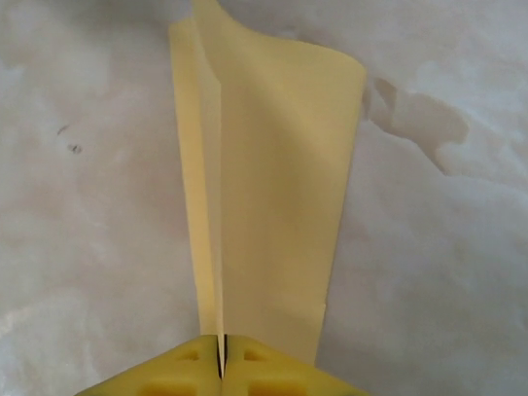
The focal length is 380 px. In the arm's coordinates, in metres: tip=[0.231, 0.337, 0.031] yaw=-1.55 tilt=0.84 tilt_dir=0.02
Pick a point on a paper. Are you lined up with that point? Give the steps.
Paper: at (278, 198)
Going straight down, the gripper lands at: (223, 359)
Offset right in the image ≈ 0.020 m
Offset up in the image ≈ 0.052 m
Image right, in the arm's axes = (cos(yaw), sin(yaw)) = (cos(-1.55), sin(-1.55)) = (0.021, -1.000)
Image up, in the arm's axes = (-sin(yaw), cos(yaw)) = (1.000, 0.021)
Move = offset right × image right + offset up × image up = 0.020 × (0.021, -1.000) + 0.052 × (1.000, 0.021) = (0.052, -0.019) m
Target = tip + move = (0.231, 0.337) + (0.052, -0.019) = (0.283, 0.318) m
Length of the move = √(0.052² + (-0.019)²) = 0.055 m
Lined up (within 0.02 m)? 0.055 ≥ 0.02, so no
